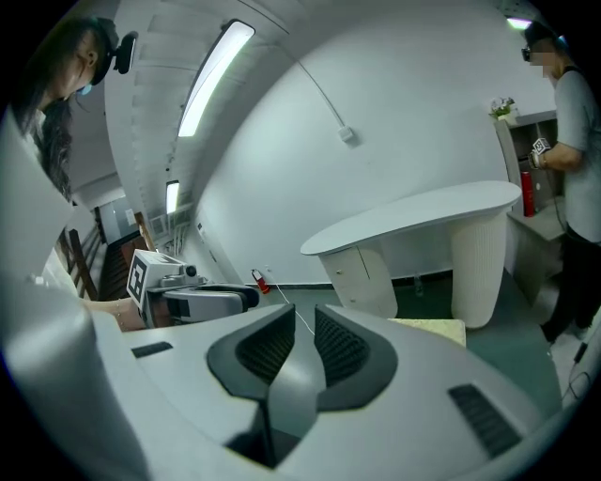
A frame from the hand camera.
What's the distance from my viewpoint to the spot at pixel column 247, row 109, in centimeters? The camera is 120.6 centimeters from the spot at pixel column 247, row 109.
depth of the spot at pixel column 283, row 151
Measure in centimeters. The spot at pixel column 283, row 151 sits about 122.2 centimeters away.
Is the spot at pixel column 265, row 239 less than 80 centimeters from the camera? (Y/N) N
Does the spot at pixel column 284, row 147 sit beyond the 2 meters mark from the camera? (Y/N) N
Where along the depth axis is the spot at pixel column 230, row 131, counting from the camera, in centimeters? About 144.9 centimeters from the camera.
